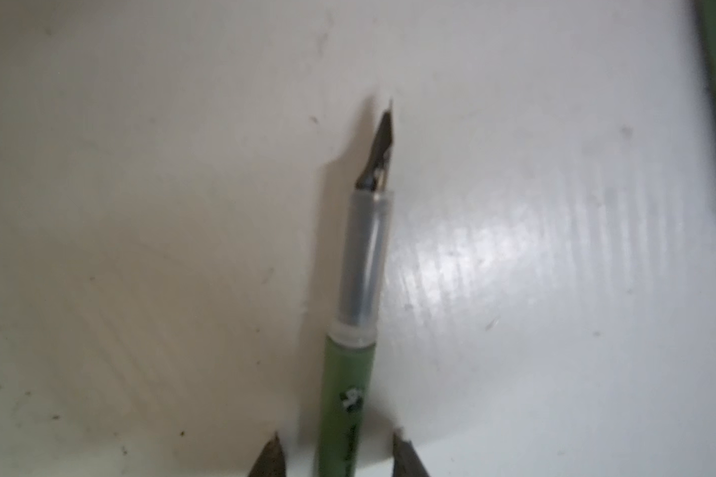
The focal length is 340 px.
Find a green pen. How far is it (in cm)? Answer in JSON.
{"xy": [351, 337], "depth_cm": 7.7}
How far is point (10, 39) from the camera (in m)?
0.06
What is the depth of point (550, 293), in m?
0.08
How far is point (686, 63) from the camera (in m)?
0.07
